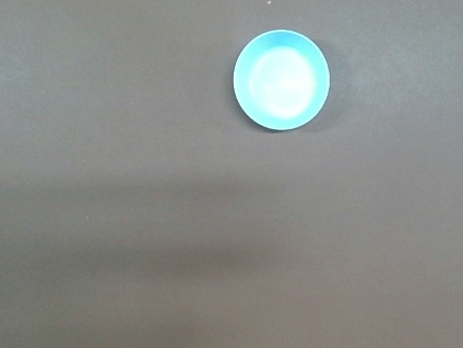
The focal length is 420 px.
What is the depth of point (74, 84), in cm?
56.8
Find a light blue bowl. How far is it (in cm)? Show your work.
Location: (282, 73)
Endpoints: (281, 30), (281, 129)
Apparent span = 129 - 30 = 99 px
Actual span ≈ 12.5 cm
Depth = focal length · actual span / apparent span = 420 · 12.5 / 99 = 53.0 cm
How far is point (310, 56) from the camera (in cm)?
55.0
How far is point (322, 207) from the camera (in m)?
0.60
